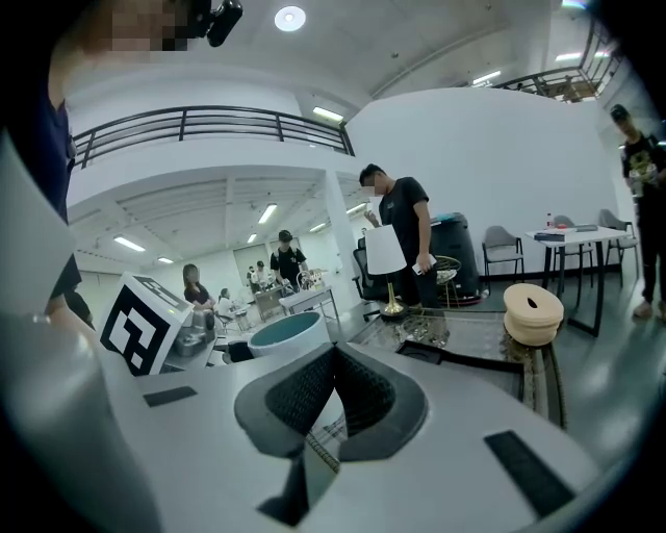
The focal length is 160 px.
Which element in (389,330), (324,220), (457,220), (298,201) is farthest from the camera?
(324,220)

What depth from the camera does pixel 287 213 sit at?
4.358m

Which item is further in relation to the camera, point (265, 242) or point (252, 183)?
point (265, 242)

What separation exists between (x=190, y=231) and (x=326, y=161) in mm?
3607

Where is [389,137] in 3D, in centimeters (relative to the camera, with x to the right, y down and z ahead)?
(99.9, -227.7, 225.4)

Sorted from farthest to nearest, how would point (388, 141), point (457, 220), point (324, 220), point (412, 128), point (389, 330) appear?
point (324, 220)
point (388, 141)
point (412, 128)
point (457, 220)
point (389, 330)

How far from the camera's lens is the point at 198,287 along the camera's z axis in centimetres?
157.8

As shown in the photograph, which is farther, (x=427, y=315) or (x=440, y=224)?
(x=440, y=224)

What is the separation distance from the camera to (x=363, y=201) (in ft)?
16.941

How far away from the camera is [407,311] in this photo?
2.021ft

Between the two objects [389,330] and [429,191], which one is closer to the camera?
[389,330]

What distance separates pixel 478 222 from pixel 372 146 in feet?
7.558

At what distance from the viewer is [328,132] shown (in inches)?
109.00

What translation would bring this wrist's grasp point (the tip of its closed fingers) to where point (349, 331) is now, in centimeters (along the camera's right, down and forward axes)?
(20.3, 76.5, 176.7)

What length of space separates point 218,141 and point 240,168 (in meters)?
0.483

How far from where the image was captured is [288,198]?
352.3 centimetres

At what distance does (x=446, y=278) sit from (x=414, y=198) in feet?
2.607

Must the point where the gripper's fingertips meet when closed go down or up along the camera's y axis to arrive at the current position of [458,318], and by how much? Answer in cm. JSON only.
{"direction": "down", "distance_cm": 13.5}

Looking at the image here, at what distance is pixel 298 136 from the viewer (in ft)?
7.667

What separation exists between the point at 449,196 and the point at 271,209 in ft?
11.063

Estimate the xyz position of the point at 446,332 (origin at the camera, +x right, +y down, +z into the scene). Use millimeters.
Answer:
(366, 215, 422)

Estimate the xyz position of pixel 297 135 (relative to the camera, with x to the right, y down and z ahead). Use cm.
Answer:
(-65.8, -236.2, 233.8)

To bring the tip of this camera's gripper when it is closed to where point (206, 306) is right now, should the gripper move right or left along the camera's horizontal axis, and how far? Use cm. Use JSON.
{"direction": "left", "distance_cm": 153.6}

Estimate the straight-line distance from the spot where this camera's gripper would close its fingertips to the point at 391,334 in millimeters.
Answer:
510

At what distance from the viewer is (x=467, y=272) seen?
1.445 m

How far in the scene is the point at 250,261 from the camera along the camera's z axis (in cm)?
506.8

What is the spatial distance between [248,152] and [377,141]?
2279mm
